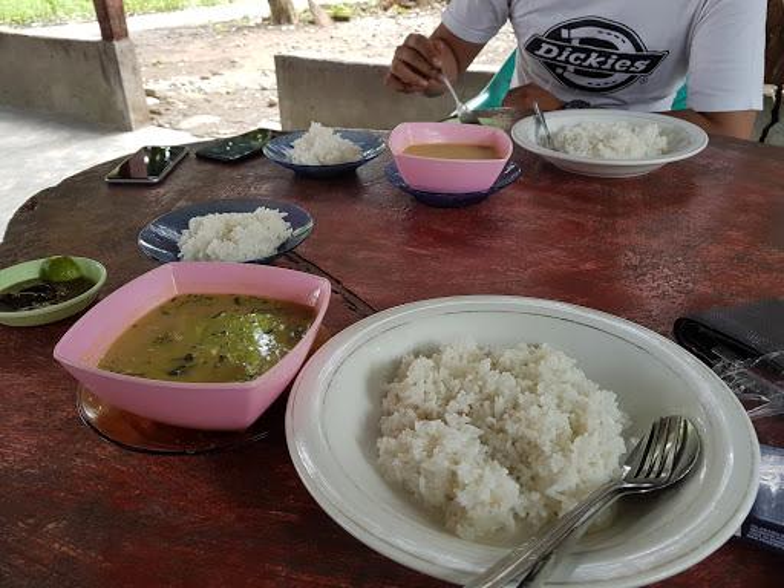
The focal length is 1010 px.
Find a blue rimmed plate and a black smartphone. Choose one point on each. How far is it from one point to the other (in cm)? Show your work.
Blue rimmed plate: pixel (179, 221), depth ≈ 97.8 cm
Black smartphone: pixel (147, 166), depth ≈ 118.2 cm
Offset in the image plane ≈ 11.3 cm
Depth offset = 118.2 − 97.8 = 20.4 cm
Distance = √(offset in the image plane² + depth offset²) = √(11.3² + 20.4²) = 23.3 cm
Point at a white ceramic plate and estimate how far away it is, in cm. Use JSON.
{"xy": [613, 167], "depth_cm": 110.3}
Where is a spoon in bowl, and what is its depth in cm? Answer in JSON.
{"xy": [460, 104], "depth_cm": 131.2}
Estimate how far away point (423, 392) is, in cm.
77.0
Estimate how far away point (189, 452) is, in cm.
76.4
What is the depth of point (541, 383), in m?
0.766
